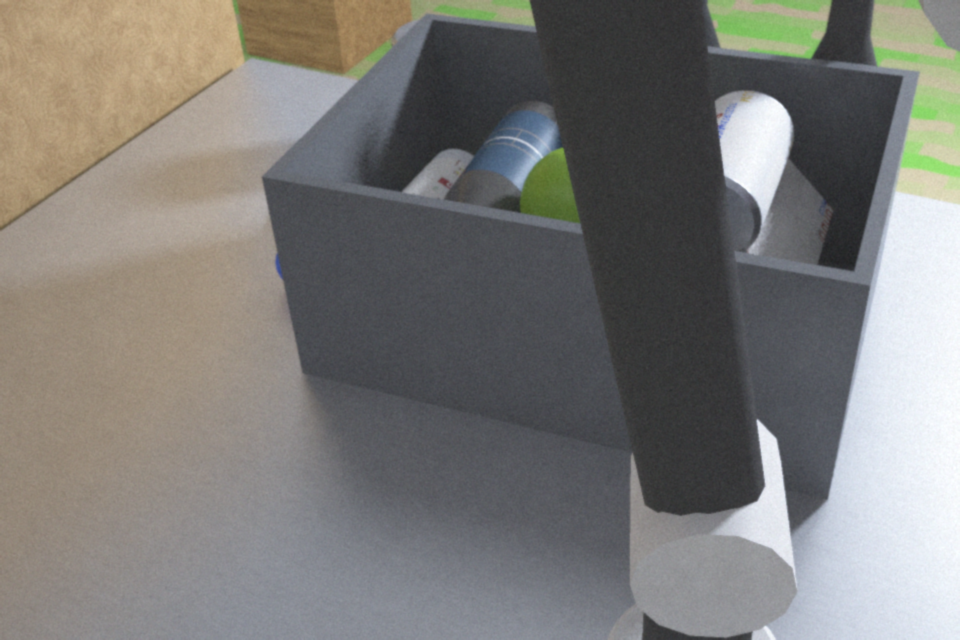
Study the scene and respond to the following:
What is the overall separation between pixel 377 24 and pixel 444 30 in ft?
6.027

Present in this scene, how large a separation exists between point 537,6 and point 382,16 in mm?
2416

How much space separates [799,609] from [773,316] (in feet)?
0.557

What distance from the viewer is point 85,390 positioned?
33.03 inches

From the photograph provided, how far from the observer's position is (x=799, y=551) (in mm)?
686

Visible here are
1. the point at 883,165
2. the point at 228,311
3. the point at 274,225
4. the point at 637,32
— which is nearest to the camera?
the point at 637,32

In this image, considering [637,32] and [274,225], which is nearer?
[637,32]

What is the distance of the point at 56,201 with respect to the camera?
3.441 ft

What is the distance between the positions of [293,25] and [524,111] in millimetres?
1879

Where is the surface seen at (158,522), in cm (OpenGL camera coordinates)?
(-20.8, -13.1, -73.4)

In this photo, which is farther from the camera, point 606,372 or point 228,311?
point 228,311

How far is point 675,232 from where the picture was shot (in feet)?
1.298

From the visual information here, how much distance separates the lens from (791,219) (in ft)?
2.610

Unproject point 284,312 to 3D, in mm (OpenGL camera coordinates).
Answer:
(-155, 6, -899)

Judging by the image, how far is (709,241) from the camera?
0.405 m

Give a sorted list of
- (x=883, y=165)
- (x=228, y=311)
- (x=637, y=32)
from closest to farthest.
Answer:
1. (x=637, y=32)
2. (x=883, y=165)
3. (x=228, y=311)

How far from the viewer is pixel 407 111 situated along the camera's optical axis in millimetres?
898

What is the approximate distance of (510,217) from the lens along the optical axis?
0.680 m

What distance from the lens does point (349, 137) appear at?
0.815 m

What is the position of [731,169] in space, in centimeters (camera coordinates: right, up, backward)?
(16.0, 9.6, -72.0)

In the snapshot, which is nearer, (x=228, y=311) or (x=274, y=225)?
(x=274, y=225)

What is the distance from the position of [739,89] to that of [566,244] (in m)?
0.256

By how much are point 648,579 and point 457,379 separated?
307mm
